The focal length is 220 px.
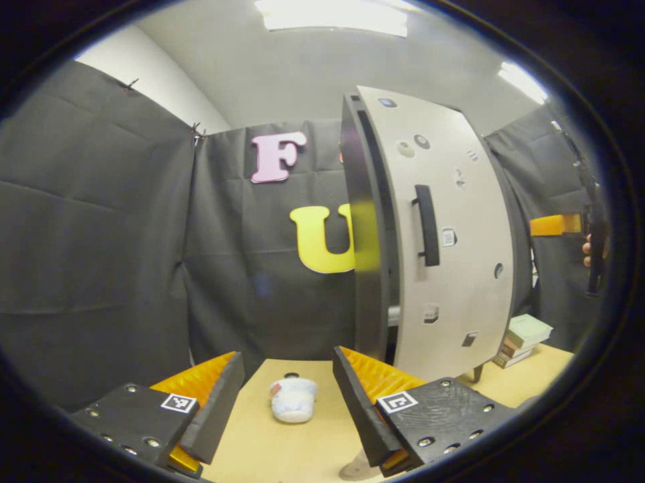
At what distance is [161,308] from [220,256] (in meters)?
0.364

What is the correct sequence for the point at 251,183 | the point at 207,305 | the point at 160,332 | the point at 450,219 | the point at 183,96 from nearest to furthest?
the point at 450,219
the point at 160,332
the point at 207,305
the point at 251,183
the point at 183,96

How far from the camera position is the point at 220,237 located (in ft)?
2.828

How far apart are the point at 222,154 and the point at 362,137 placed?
2.848 ft

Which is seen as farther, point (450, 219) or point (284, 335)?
point (284, 335)

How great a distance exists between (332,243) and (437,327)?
600 millimetres

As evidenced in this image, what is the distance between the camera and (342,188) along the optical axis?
37.40 inches

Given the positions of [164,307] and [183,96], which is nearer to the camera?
[164,307]

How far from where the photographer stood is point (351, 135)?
522mm

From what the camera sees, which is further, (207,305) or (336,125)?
(336,125)

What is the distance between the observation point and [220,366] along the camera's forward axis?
10.7 centimetres

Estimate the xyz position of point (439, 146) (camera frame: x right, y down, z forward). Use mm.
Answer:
(271, -236, 388)

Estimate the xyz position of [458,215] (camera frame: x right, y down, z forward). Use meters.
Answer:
(0.273, -0.057, 0.364)

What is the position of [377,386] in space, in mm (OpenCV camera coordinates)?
(35, 89, 90)

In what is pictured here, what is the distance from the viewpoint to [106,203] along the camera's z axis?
0.437 meters

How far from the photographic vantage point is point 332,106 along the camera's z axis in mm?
2159

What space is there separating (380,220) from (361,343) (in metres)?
0.427

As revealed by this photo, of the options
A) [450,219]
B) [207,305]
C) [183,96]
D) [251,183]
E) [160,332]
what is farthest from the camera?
[183,96]

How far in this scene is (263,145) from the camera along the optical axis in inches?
39.41

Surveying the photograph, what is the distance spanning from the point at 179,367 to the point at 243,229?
30.28 inches

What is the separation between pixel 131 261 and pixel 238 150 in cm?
82.3

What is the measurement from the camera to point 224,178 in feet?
3.090

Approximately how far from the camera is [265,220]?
0.903 m
